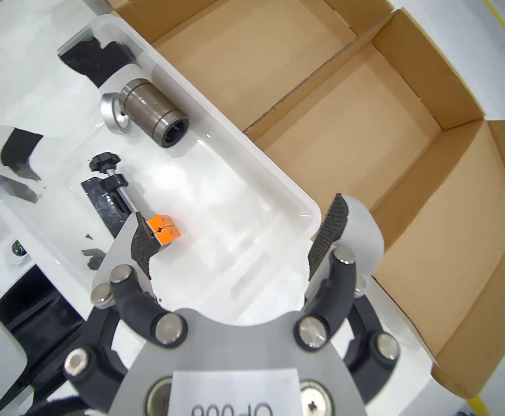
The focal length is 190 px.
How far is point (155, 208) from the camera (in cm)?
26.0
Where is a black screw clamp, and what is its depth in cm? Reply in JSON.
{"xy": [108, 197], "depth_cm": 20.5}
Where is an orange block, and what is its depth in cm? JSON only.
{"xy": [163, 230], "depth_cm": 20.7}
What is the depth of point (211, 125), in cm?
20.4
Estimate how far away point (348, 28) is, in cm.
29.5
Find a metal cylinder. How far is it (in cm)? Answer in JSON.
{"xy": [154, 112], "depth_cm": 21.4}
